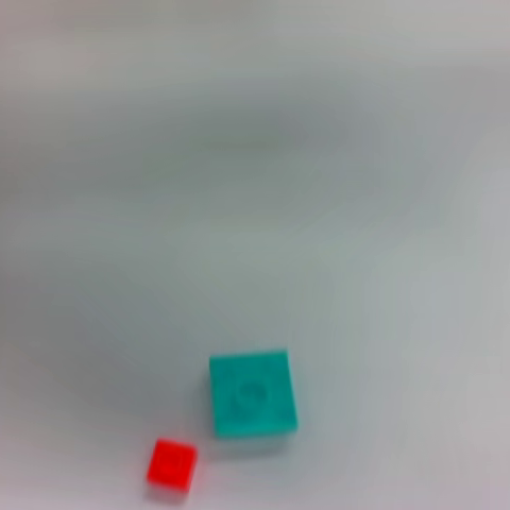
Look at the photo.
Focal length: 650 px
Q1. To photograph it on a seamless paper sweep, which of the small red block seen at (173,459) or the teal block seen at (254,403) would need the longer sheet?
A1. The teal block

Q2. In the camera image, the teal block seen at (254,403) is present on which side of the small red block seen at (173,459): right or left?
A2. Right

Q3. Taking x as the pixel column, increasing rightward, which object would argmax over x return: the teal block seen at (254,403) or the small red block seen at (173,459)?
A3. The teal block

